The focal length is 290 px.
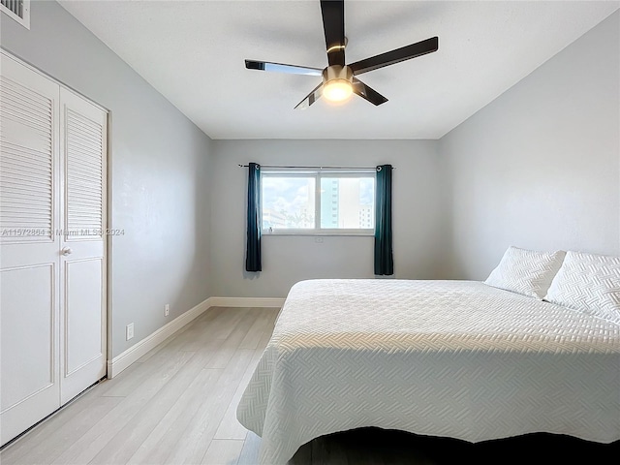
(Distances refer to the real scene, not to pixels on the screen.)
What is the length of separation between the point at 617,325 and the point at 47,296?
2.96 m

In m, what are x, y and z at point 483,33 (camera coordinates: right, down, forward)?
(1.14, -1.30, 1.89)

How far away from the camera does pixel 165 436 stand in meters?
1.50

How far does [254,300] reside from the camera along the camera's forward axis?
4.11 metres

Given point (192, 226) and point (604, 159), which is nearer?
point (604, 159)

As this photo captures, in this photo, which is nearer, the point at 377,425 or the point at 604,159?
the point at 377,425

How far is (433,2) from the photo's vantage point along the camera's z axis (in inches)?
64.8

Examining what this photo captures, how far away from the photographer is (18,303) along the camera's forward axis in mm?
1503

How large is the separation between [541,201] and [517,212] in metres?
0.27

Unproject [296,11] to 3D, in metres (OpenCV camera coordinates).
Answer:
(-0.08, -1.31, 1.71)

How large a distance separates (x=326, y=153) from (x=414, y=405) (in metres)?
3.45

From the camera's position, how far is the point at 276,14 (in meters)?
1.74

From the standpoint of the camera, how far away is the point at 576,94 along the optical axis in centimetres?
197

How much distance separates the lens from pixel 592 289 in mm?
1586

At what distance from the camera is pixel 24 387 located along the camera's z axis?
1520mm

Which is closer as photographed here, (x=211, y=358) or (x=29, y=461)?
(x=29, y=461)

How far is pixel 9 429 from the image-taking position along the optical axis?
1.44 m

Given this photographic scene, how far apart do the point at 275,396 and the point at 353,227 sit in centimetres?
318

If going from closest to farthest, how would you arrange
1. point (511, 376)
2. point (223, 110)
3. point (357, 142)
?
point (511, 376), point (223, 110), point (357, 142)

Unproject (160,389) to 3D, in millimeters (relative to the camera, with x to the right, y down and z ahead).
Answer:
(-1008, 1060, 1951)

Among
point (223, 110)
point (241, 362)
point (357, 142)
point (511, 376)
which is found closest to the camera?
point (511, 376)

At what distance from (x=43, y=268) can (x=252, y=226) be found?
8.22ft

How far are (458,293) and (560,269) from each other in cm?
62
